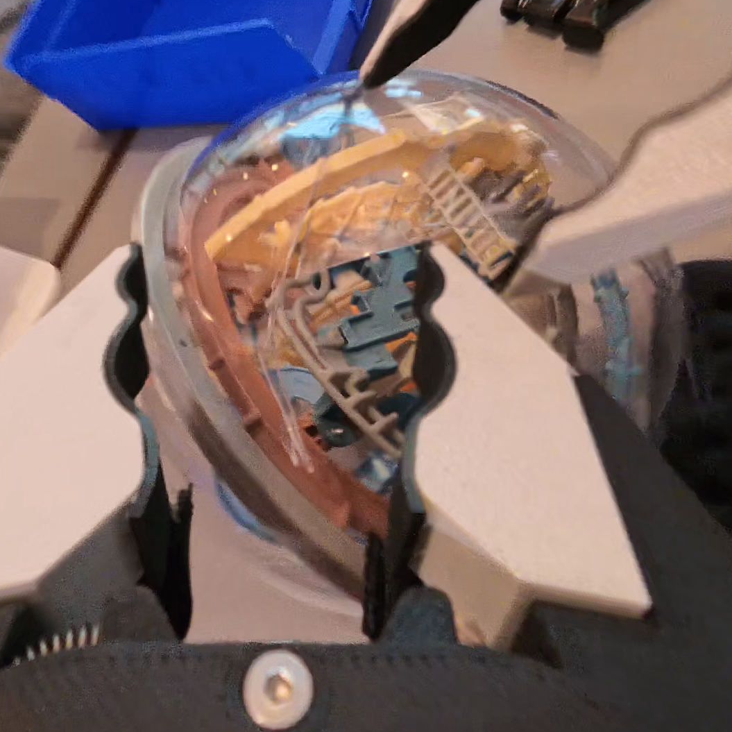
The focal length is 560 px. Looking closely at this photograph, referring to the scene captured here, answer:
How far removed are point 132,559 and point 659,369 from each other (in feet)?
0.493

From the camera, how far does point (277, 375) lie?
141 mm

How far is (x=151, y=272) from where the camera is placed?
0.137m

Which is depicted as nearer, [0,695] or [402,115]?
[0,695]

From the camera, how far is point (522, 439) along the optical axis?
0.277 feet

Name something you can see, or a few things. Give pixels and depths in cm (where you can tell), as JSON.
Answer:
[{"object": "clear plastic maze ball", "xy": [302, 248]}, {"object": "grey table", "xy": [21, 205], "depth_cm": 50.5}, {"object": "black clip", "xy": [554, 10], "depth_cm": 35.0}]

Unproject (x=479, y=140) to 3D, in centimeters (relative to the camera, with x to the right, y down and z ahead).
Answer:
(3.2, -6.6, 16.2)

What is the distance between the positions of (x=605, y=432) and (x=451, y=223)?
0.281 ft

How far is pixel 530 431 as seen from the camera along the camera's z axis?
86mm

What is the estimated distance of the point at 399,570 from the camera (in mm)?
83

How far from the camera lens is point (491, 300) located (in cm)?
11.2

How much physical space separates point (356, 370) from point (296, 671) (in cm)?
9.3

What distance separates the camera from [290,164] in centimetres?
15.9

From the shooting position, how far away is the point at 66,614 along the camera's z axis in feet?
0.209

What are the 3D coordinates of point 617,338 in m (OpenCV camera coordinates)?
(0.065, -0.009, 0.160)
